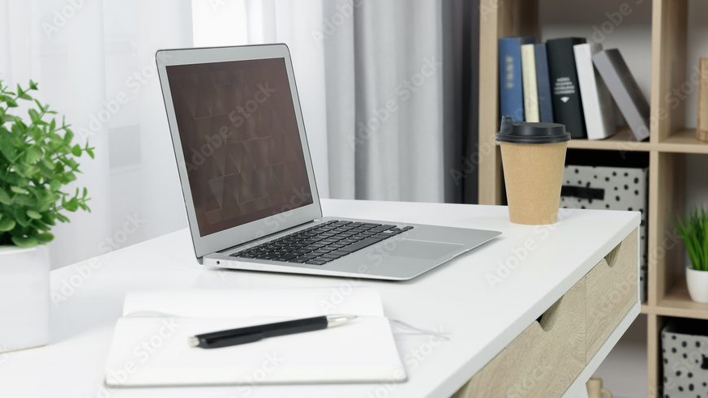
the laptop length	1 foot
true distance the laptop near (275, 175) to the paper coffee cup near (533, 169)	1 foot
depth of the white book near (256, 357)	3 feet
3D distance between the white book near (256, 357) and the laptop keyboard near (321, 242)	1 foot
